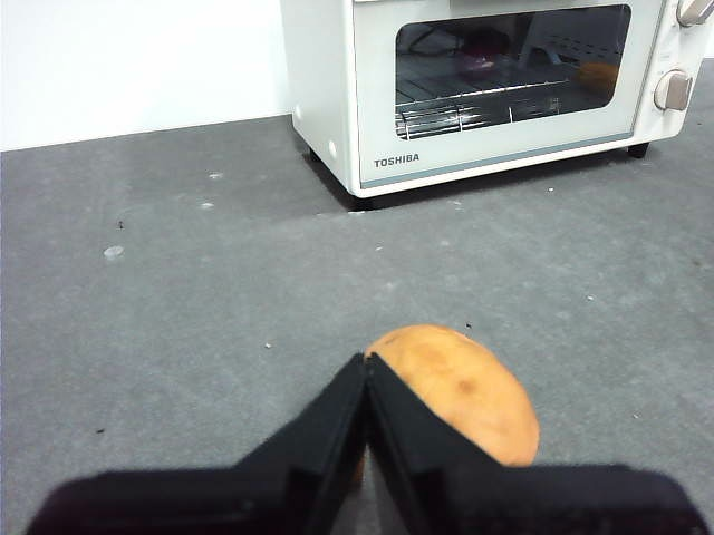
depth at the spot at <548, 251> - 39.6 centimetres
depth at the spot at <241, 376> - 29.6 centimetres
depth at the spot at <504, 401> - 19.7 centimetres
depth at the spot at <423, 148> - 44.0 centimetres
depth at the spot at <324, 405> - 10.0 centimetres
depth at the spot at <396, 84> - 40.1 centimetres
